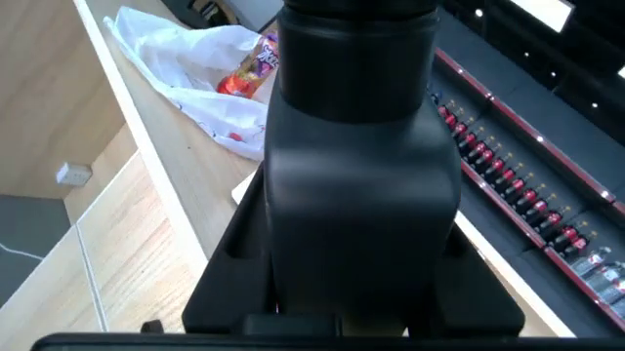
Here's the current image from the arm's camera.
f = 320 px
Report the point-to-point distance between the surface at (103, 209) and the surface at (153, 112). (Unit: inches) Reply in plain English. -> The distance is about 4.6 inches.
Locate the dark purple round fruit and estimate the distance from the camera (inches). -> I can't answer that: there isn't a dark purple round fruit in the photo.
